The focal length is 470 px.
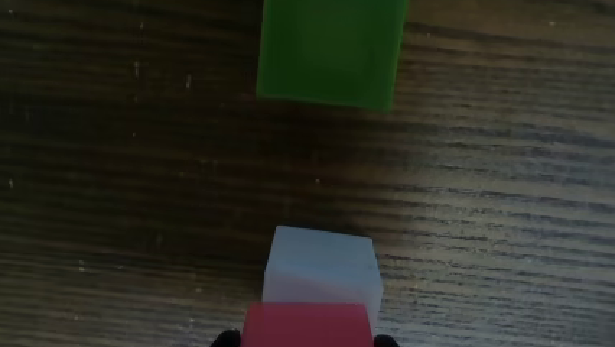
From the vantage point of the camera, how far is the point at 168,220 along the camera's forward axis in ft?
0.41

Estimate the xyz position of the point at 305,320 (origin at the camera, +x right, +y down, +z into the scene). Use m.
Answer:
(0.000, 0.030, 0.095)

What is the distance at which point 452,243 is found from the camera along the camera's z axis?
123 millimetres

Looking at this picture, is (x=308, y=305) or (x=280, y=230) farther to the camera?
(x=280, y=230)

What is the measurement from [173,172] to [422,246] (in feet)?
0.22

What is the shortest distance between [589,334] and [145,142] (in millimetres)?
131

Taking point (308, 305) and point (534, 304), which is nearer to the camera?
point (308, 305)

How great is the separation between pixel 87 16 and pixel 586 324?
0.15 meters

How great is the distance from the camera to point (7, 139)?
0.12m

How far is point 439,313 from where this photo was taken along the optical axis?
12.9 cm

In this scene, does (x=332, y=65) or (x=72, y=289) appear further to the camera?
(x=72, y=289)

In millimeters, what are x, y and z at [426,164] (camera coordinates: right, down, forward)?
(30, -2, 118)

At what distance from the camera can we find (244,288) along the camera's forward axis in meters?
0.13

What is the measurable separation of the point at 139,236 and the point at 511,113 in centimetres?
10.0

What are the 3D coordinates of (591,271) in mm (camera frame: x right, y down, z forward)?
(76, 26, 124)

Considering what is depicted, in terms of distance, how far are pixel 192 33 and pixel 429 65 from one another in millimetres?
56

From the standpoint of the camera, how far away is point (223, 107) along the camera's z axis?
0.12 m

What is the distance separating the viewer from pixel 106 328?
0.435 ft

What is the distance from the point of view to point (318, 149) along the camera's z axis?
118 millimetres

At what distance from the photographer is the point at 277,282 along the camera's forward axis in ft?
0.34

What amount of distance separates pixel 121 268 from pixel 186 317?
0.02 metres
